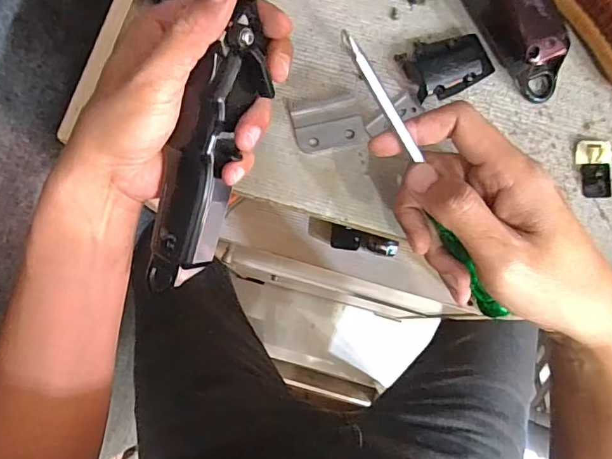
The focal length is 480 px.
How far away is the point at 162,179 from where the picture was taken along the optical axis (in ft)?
0.927

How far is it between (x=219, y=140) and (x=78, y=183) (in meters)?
0.081

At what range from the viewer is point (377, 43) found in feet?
1.087

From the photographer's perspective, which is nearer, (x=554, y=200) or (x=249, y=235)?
(x=554, y=200)

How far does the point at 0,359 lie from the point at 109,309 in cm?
6.8

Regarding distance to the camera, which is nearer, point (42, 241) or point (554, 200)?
point (554, 200)

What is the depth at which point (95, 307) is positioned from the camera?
300 millimetres

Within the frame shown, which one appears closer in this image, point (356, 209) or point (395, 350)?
point (356, 209)

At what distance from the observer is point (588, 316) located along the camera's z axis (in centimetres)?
23.9

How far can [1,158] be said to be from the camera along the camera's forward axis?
0.399 metres

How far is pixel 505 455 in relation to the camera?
572 mm

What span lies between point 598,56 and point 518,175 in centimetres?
15.7

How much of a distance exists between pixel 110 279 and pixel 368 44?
230 millimetres

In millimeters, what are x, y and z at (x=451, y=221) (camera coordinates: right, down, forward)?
(71, -4, 236)

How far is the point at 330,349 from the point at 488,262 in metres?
0.935

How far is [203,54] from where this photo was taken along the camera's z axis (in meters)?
0.239

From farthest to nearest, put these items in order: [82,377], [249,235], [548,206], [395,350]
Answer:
[395,350] → [249,235] → [82,377] → [548,206]

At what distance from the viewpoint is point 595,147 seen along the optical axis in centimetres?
30.9

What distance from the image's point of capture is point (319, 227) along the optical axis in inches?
22.62

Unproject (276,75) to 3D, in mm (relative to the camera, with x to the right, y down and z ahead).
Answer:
(-16, -81, 255)

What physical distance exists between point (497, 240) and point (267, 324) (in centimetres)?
96.0

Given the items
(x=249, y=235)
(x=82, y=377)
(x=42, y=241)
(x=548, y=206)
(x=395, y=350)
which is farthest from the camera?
(x=395, y=350)

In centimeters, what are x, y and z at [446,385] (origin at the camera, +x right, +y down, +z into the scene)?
(17.6, 19.5, 60.4)
